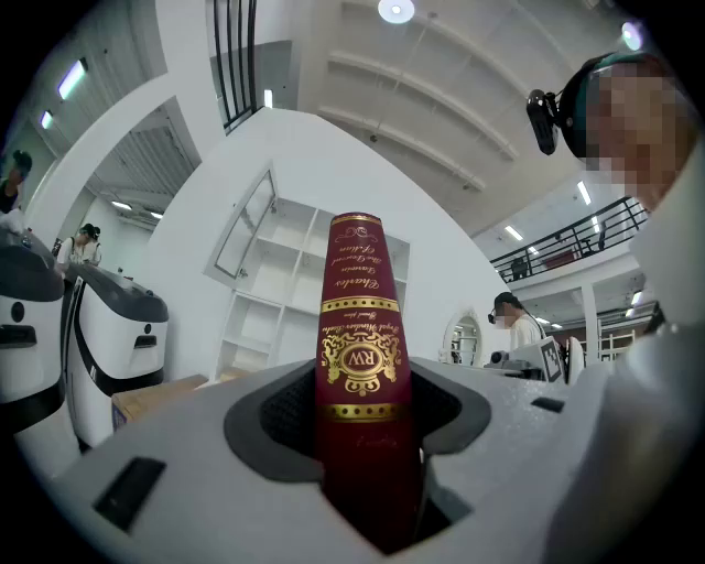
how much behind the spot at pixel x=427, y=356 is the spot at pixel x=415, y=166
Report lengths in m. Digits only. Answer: 2.60
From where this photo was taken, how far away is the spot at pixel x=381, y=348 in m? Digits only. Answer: 0.09
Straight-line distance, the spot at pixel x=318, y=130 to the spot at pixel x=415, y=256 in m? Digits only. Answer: 1.81
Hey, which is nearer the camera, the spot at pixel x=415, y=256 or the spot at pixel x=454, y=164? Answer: spot at pixel x=415, y=256
